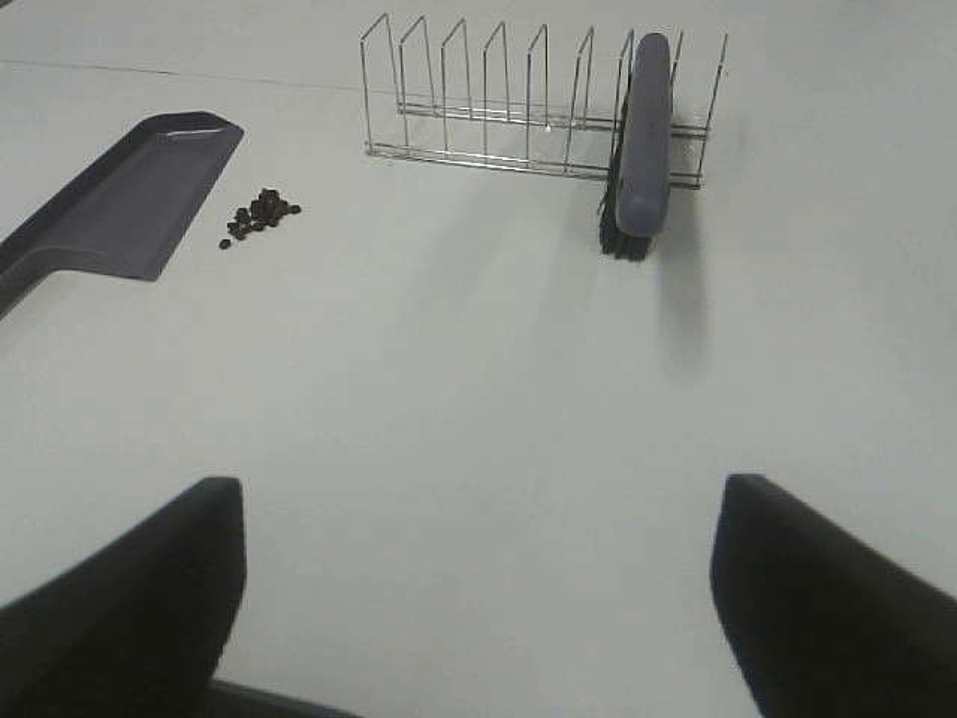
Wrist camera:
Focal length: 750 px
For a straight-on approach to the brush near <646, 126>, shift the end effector 11 centimetres right and 3 centimetres up.
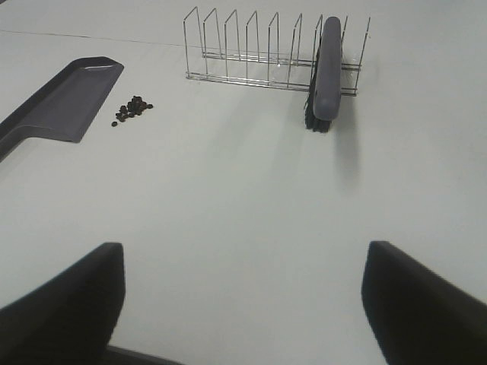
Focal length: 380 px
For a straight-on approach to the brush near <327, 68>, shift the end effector 11 centimetres right and 2 centimetres up.
